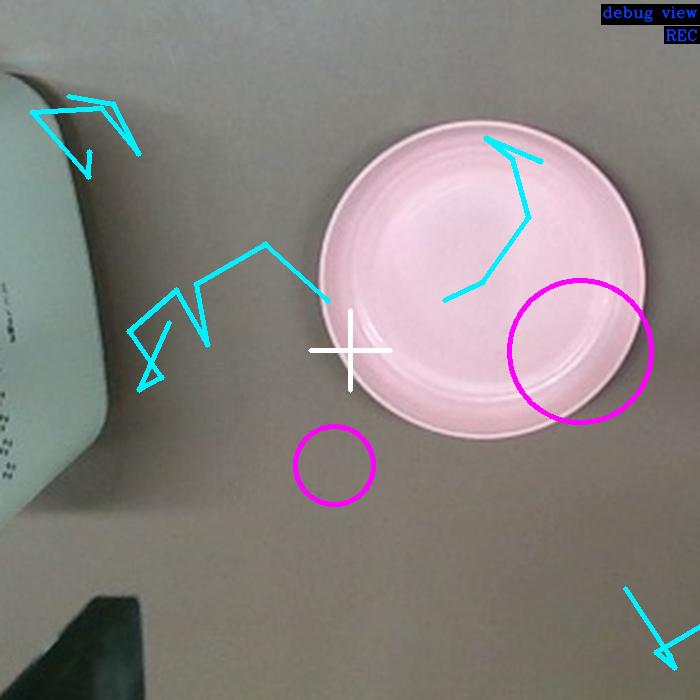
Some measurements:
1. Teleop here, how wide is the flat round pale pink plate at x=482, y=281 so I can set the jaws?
Approx. 20.3 cm
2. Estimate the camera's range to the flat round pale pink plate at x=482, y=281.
Approx. 61.1 cm
